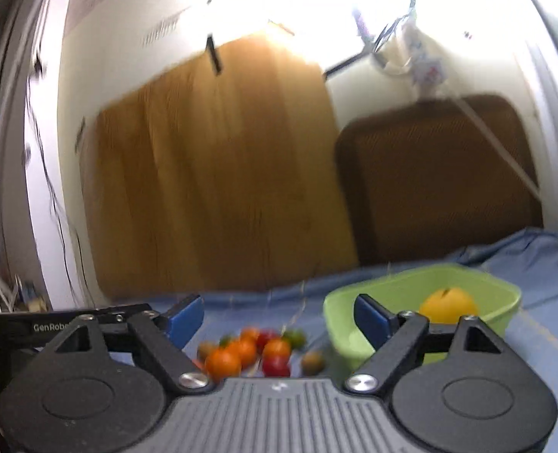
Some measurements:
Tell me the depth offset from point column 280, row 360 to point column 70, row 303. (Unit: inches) 17.8 inches
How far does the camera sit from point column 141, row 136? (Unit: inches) 23.0 inches
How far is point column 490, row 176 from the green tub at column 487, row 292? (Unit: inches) 11.0 inches
